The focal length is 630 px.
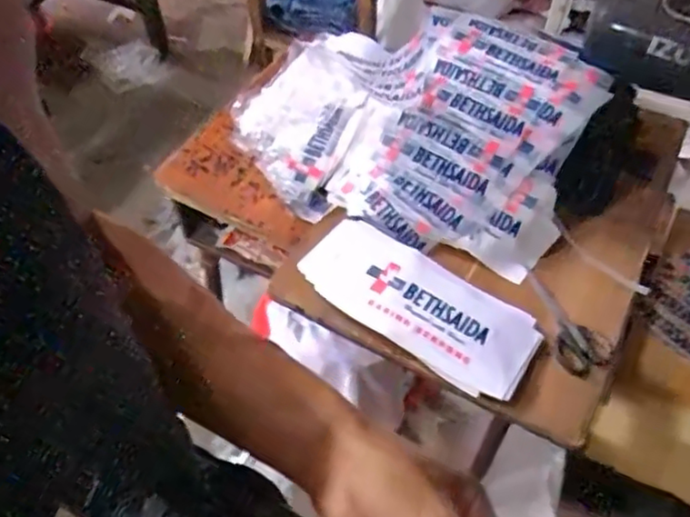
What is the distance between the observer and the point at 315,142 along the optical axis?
91.8 cm

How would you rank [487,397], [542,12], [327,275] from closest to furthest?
[487,397] → [327,275] → [542,12]

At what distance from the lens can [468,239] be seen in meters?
0.81

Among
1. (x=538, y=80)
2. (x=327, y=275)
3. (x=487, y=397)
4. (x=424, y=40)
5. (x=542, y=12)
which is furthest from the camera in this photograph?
(x=542, y=12)

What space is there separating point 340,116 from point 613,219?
16.24 inches

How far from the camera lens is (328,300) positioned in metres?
0.75

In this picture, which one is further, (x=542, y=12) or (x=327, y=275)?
(x=542, y=12)

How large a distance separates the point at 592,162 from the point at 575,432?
345 mm

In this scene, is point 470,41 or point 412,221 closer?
point 412,221

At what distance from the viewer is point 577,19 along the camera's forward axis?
6.893 feet

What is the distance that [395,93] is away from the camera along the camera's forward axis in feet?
2.90

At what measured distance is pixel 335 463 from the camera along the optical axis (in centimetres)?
38.0

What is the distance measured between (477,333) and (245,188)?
0.39 meters

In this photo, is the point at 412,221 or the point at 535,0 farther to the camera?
the point at 535,0

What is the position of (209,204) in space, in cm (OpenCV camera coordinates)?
(-19.1, -7.6, 89.0)

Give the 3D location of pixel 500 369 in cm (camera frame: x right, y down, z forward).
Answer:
(16.9, 12.0, 68.9)

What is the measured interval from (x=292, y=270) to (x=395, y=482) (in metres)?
0.45

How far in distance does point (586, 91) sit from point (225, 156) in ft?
1.70

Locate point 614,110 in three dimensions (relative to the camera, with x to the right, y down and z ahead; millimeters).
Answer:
(354, -195, 822)

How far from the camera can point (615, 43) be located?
2.06 metres

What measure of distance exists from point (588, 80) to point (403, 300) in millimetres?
404

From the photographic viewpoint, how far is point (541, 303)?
2.513 ft

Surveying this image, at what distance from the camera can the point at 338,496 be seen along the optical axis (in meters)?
0.39
